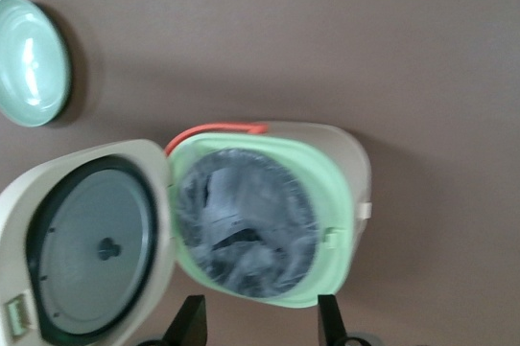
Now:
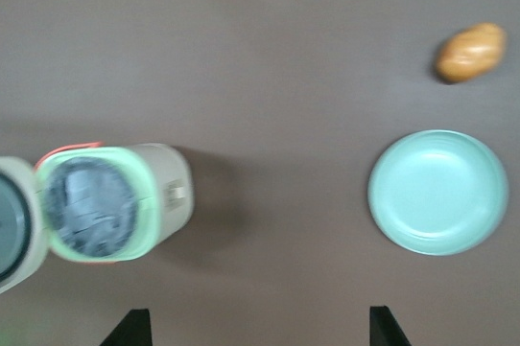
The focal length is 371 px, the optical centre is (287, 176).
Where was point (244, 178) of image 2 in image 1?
[448, 197]
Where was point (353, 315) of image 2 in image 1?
out of view
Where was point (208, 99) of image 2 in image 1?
[418, 70]
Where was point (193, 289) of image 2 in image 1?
hidden
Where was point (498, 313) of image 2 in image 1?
out of view
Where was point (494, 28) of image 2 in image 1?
out of view
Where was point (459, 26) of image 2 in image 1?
out of view
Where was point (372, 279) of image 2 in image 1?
out of view
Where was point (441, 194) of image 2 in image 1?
out of view
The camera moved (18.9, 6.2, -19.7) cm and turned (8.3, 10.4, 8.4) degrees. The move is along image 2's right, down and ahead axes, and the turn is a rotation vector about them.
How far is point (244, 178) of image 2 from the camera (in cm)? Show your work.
Same point in image 1: (448, 197)
Lens distortion: small
Corrected for the turn = (448, 197) rotated by (-8.3, -10.4, -8.4) degrees = (380, 231)
Disparity in x = 380 - 244 = 136 px
Pixels from centre = 380 - 287 = 93 px
Depth = (focal length * move right - pixels from centre * move ahead) / disparity = (371 * 18.9 - 93 * (-19.7)) / 136 = (7011.9 - (-1832.1)) / 136 = 8844 / 136 = 65.0 cm
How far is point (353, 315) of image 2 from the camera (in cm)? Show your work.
Same point in image 1: out of view, so can't triangulate
Depth by eye: about 64.6 cm
